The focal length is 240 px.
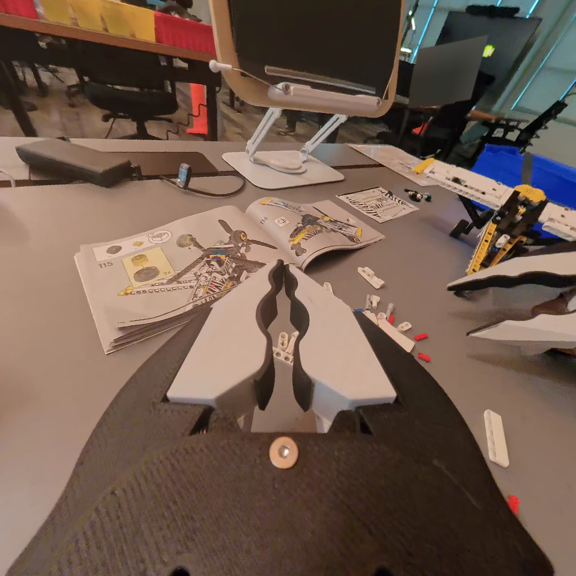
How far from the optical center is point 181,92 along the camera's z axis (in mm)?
3877

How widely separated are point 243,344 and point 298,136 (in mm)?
3962

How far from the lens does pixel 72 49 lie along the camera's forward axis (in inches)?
45.69

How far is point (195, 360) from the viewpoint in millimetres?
75

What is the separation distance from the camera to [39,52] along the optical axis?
107.2cm

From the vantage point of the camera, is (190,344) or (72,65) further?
(72,65)

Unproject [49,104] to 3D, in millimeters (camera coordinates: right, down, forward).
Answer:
(-2455, -1882, 2483)

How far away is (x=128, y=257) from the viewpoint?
0.775 feet

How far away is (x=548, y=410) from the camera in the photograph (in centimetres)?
21.1

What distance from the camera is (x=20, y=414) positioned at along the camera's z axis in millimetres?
144

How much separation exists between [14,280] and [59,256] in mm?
38

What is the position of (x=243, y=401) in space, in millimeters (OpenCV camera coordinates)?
(-12, 32, 68)

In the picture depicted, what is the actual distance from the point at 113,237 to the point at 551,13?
25.589 feet

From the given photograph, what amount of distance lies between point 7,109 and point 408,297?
145.01 inches

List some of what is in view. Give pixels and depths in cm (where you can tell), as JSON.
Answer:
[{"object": "dark screen", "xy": [312, 40], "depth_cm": 32.0}, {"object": "grey table", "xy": [450, 390]}, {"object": "white stand", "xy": [282, 165], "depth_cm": 48.3}, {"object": "blue bin", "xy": [555, 181], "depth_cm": 42.7}, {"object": "black office chair", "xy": [131, 99], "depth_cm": 151.3}, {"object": "flat black box", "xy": [74, 160], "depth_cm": 32.2}]

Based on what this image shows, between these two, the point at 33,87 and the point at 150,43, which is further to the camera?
the point at 33,87

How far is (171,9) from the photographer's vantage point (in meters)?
1.268
